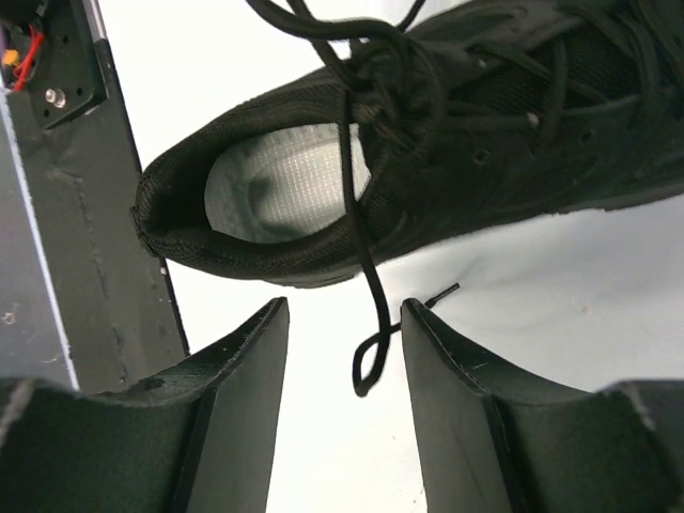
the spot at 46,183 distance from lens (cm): 33.5
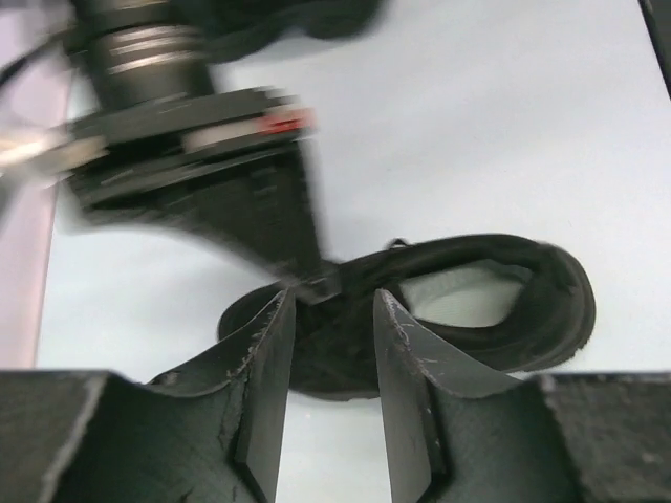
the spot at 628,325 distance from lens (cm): 26.8
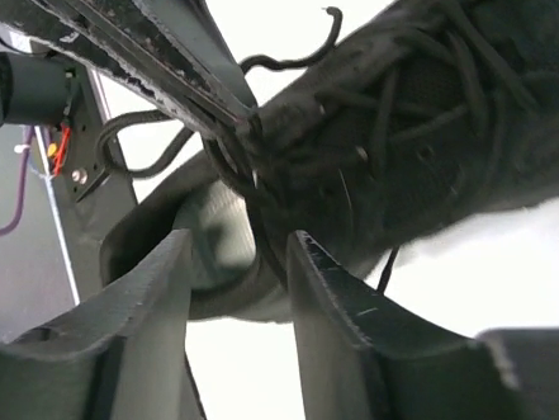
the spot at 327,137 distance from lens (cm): 15.8
